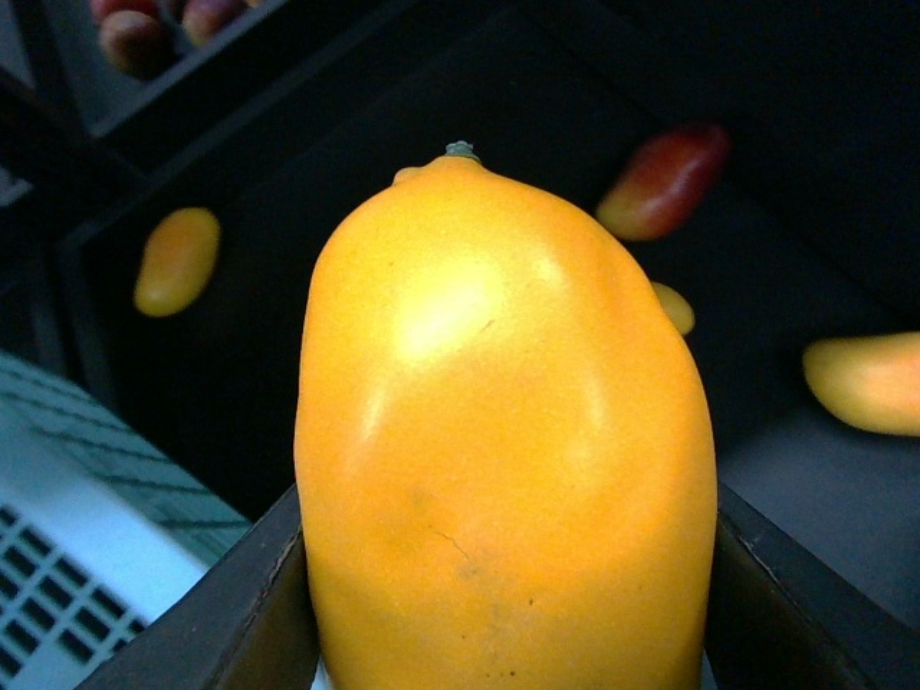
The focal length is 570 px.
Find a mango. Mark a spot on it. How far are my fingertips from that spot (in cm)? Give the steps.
Where the fingertips would meet: pixel (505, 480), depth ≈ 10.0 cm
Mango: pixel (503, 433), depth ≈ 6.5 cm
Forward = object depth − fingertip depth = 6.5 − 10.0 = -3.5 cm
Right of the fingertips ≈ -0.3 cm
Down from the fingertips ≈ -1.3 cm
Total distance = √(forward² + right² + down²) = √((-3.5)² + (-0.3)² + (-1.3)²) = 3.7 cm
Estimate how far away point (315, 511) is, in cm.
7.0
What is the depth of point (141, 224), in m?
0.579
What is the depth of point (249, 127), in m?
0.581
